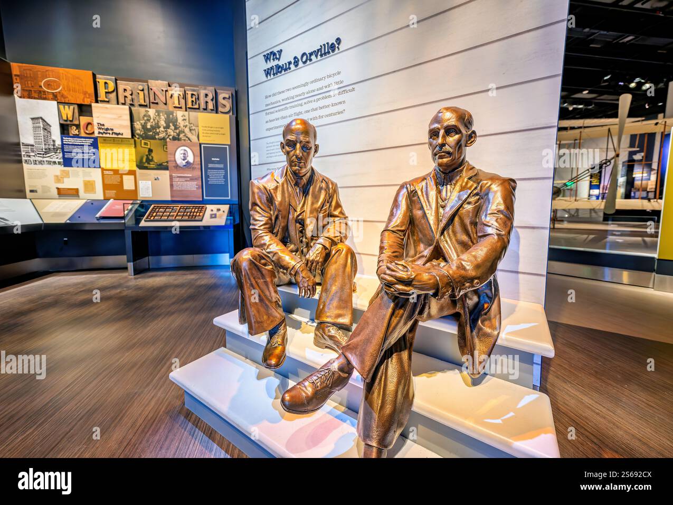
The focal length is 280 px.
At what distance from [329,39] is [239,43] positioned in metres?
2.26

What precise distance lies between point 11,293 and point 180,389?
383cm

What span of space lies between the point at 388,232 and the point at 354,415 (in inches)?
36.5

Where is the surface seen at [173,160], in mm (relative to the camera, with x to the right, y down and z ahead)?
(-3016, -1693, 5220)

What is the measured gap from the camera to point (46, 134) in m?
4.81

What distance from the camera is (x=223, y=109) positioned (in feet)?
17.4

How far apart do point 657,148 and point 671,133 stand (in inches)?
340

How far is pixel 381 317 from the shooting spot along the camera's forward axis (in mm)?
1120

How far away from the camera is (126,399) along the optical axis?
171 centimetres

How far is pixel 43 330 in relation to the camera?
2.62m

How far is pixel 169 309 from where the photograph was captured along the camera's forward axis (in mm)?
3186

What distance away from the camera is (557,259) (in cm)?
561

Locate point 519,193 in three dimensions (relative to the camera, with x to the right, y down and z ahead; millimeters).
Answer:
(1236, -399, 1928)

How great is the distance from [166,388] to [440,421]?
1696 millimetres

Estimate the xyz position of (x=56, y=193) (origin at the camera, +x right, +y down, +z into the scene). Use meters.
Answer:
(-4.91, -1.04, 4.94)

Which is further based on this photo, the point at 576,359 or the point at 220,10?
the point at 220,10

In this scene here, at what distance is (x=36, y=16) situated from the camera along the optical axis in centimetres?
472

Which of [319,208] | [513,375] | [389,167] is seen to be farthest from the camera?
[389,167]

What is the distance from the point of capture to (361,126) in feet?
8.80

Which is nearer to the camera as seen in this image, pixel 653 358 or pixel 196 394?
pixel 196 394

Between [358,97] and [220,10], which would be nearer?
[358,97]

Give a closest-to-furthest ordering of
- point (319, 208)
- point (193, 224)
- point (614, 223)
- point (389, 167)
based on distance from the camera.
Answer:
point (319, 208), point (389, 167), point (193, 224), point (614, 223)
